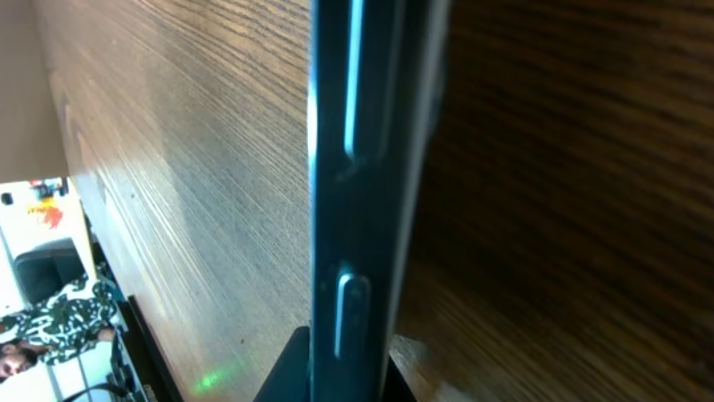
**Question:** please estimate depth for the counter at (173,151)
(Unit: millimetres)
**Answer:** 238 mm.

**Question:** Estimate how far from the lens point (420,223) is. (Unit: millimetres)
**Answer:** 103 mm.

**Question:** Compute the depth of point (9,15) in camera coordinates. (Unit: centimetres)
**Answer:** 58.9 cm.

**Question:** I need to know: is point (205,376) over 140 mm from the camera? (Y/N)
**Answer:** Y.

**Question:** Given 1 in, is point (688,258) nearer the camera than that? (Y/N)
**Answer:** N.

